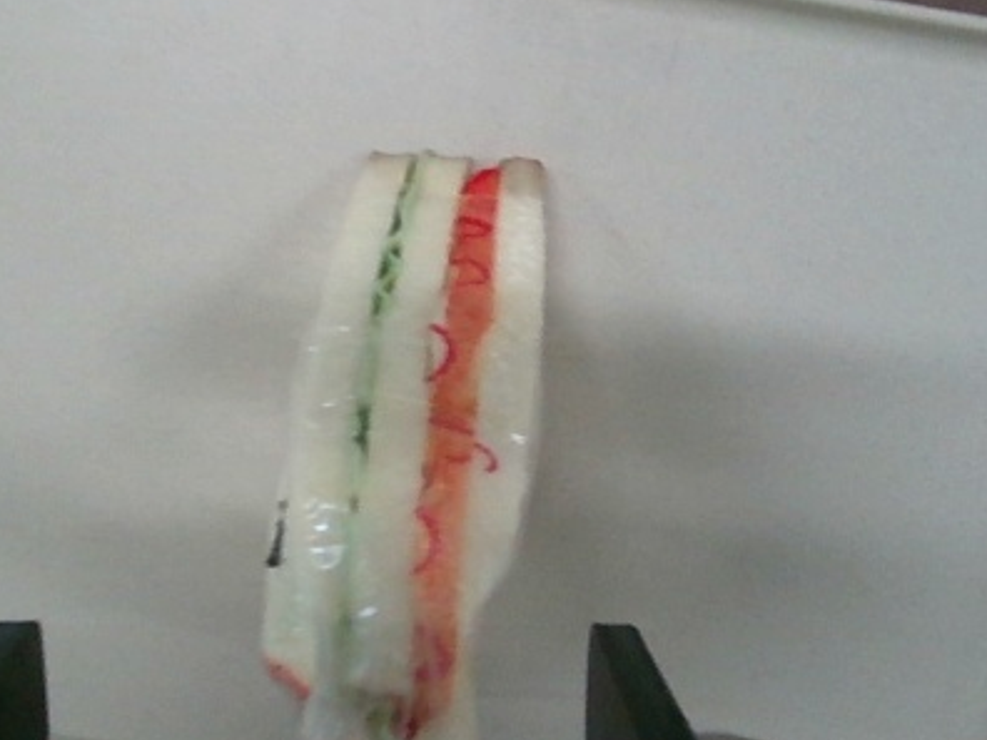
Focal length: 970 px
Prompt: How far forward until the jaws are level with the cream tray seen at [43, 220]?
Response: 114 millimetres more.

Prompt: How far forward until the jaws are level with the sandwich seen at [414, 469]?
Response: 43 millimetres more.

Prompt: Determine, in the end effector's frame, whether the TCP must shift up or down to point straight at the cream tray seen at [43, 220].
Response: You'd move up.

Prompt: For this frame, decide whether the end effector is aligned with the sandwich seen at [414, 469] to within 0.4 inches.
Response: No

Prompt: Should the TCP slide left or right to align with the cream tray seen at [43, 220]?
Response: Easy: left.

